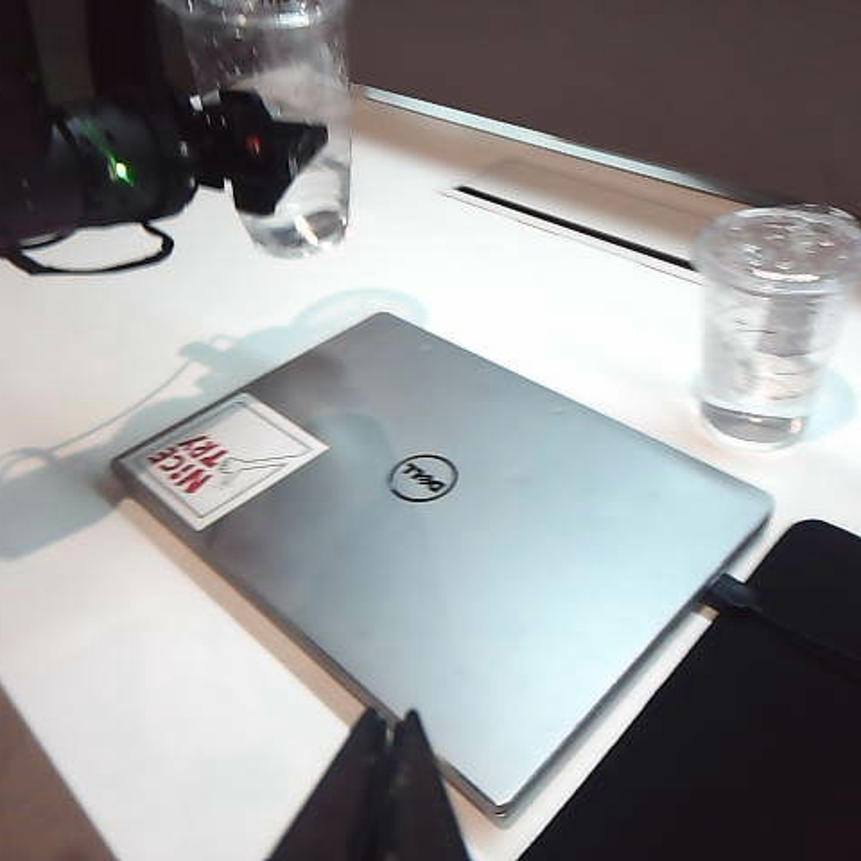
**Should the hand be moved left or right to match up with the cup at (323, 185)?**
Left.

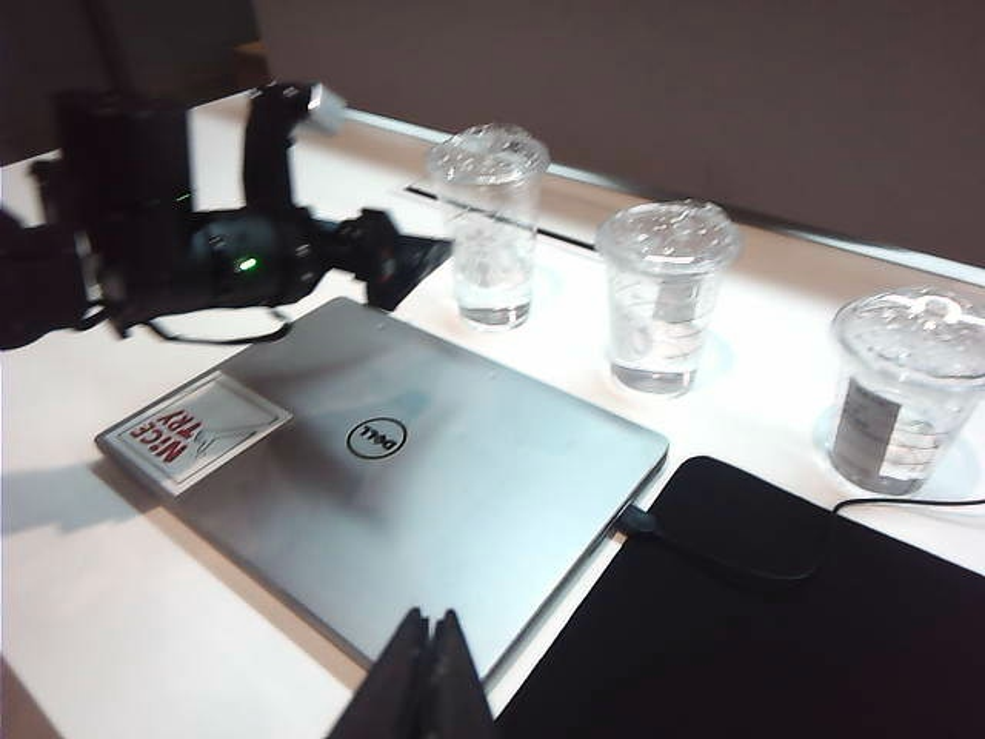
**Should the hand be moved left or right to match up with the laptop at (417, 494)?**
Left.

